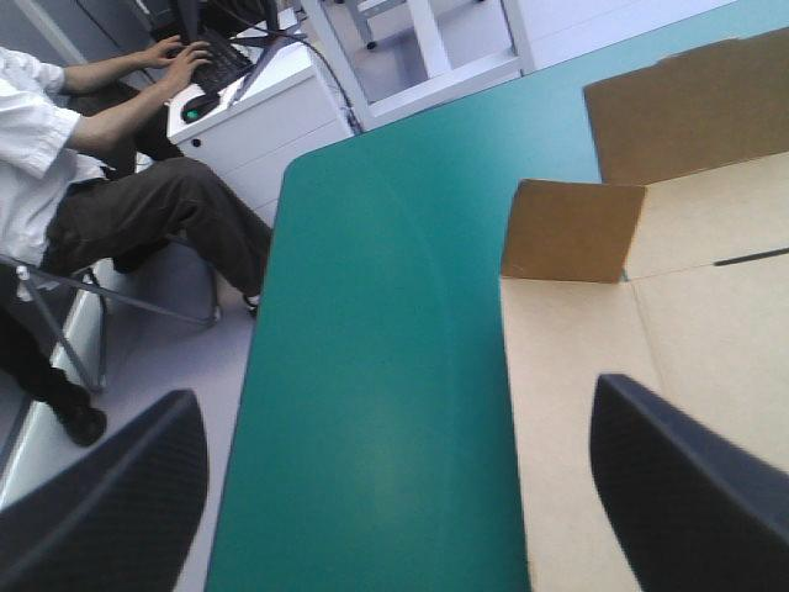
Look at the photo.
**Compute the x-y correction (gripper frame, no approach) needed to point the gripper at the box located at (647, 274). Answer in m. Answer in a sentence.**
To line the gripper up with the box located at (647, 274) in its own frame, it should move 0.188 m to the right and 0.091 m down.

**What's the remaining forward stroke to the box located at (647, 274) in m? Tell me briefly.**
About 0.310 m.

